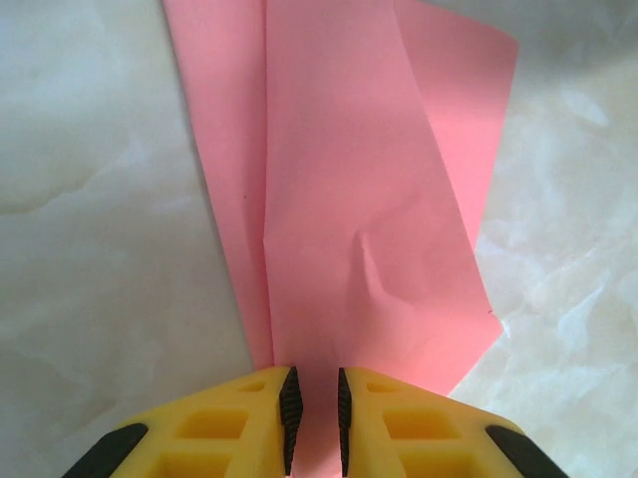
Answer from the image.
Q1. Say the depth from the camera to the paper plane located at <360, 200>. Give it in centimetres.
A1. Looks like 9.4 cm.

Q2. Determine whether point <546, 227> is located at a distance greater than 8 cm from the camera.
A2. Yes

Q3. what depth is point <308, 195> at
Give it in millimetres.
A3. Point <308, 195> sits about 90 mm away.

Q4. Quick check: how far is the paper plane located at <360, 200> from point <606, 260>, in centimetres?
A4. About 8.6 cm apart.

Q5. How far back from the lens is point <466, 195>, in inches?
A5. Somewhere near 4.1 in.

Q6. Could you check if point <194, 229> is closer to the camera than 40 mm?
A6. No

